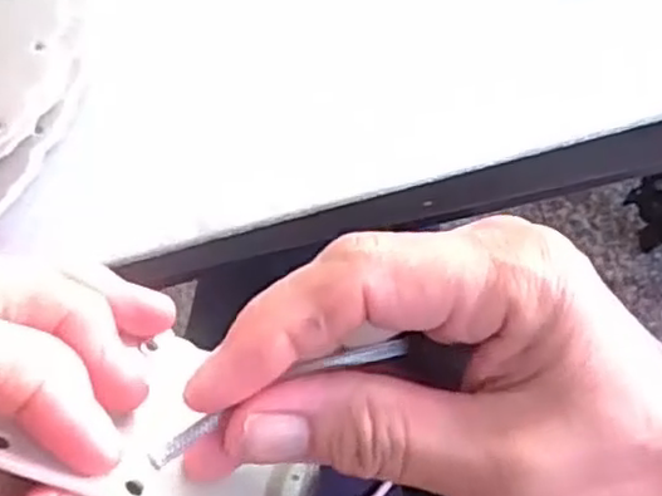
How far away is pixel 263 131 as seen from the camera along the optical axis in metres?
0.281

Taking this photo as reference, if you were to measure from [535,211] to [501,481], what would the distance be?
2.900ft

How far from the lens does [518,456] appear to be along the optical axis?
0.573 feet

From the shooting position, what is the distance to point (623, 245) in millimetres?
1012

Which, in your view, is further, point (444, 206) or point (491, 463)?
point (444, 206)

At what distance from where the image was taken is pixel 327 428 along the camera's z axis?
18.1 cm

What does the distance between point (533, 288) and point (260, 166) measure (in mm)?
132

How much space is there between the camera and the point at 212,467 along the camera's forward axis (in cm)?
19.6

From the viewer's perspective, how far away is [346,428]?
0.589ft

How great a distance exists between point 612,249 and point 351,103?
80.8 cm

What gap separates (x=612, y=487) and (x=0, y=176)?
0.666 ft

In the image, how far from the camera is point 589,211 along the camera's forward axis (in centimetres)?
102.4

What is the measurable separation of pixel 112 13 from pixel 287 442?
0.169 metres

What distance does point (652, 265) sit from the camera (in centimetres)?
100.4

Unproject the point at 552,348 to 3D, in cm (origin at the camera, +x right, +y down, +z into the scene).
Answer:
(4.8, 2.2, 17.5)

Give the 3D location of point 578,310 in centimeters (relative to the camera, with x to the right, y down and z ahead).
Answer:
(5.4, 1.4, 17.4)

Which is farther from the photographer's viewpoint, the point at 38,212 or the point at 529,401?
the point at 38,212

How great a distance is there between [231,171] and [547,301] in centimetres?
13.9

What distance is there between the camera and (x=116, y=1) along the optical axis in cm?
27.7

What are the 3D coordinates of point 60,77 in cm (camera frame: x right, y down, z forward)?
(-8.9, -5.7, 26.8)
